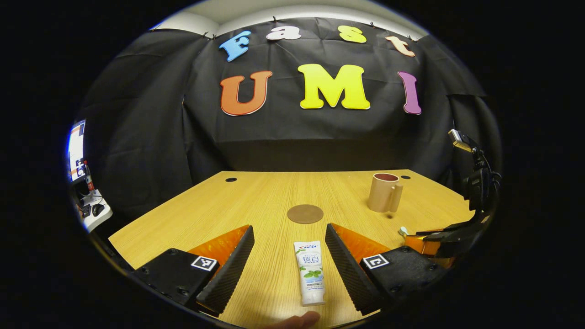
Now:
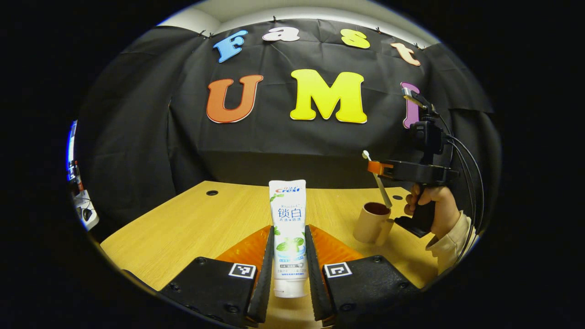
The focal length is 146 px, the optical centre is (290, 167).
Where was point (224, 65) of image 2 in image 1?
[233, 63]
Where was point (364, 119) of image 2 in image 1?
[367, 106]
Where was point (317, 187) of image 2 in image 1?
[330, 170]
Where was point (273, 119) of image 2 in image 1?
[284, 110]
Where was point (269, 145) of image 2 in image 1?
[283, 133]
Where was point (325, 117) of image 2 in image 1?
[332, 105]
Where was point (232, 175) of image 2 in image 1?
[249, 163]
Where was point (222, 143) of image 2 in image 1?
[238, 133]
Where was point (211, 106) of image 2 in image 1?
[225, 101]
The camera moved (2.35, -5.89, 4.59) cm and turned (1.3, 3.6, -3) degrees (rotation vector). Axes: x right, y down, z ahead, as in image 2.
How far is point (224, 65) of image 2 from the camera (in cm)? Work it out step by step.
In image 1: (233, 63)
Lens distortion: too large to triangulate
Estimated depth ≈ 52.2 cm
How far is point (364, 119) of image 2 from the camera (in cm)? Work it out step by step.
In image 1: (367, 106)
Lens distortion: too large to triangulate
Estimated depth ≈ 54.9 cm
